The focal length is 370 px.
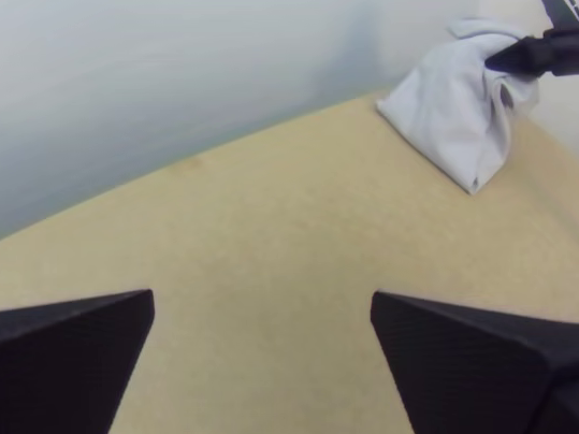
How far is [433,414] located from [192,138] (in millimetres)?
562

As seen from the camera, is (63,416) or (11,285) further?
(11,285)

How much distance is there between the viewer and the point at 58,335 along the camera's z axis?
5.8 centimetres

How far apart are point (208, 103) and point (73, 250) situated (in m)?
0.318

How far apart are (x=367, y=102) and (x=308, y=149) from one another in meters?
0.169

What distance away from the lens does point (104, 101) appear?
0.437 meters

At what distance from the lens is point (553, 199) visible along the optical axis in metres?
0.456

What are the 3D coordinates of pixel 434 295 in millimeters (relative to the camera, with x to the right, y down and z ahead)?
(143, 77, 339)

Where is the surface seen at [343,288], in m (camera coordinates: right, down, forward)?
(0.050, 0.066, 0.338)

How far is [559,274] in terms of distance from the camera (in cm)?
36.5

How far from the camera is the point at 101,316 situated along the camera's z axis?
0.243 ft

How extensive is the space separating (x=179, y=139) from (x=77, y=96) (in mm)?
186

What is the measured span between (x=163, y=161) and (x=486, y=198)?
48.2 cm

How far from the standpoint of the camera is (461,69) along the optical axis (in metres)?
0.409

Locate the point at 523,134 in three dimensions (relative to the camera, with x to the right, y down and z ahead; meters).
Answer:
(0.425, -0.143, 0.561)

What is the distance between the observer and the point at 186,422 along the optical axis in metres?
0.244

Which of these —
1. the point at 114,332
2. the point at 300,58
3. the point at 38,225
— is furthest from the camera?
the point at 300,58

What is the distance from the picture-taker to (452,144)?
0.441 meters

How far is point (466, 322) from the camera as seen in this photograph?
0.066 meters

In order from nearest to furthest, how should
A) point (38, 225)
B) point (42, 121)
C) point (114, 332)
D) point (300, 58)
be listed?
point (114, 332) < point (38, 225) < point (42, 121) < point (300, 58)

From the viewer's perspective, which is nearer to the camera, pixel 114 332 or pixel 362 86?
pixel 114 332

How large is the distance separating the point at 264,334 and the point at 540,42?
0.429 m

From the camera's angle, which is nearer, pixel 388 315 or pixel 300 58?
pixel 388 315
